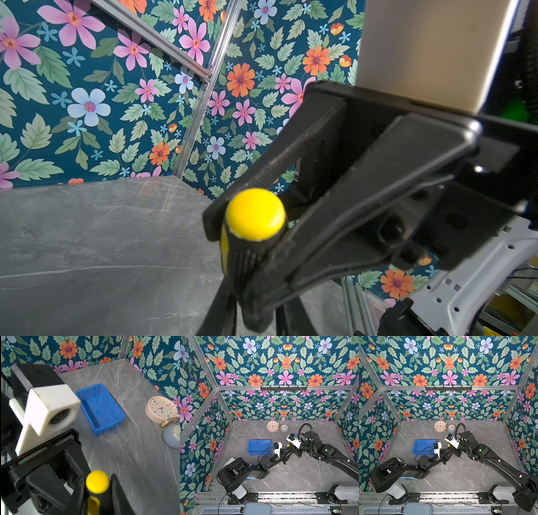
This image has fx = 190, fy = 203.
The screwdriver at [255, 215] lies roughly 48 millimetres from the fingertips.
